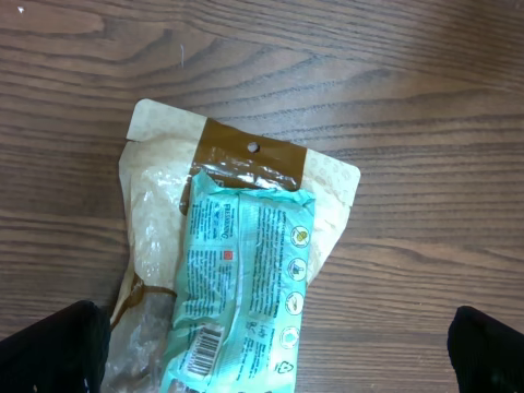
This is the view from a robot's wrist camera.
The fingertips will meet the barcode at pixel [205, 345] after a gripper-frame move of 3.7cm left, 8.8cm down and 7.0cm forward.
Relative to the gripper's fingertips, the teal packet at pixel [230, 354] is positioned 2.3cm left, 9.3cm down and 6.8cm forward.
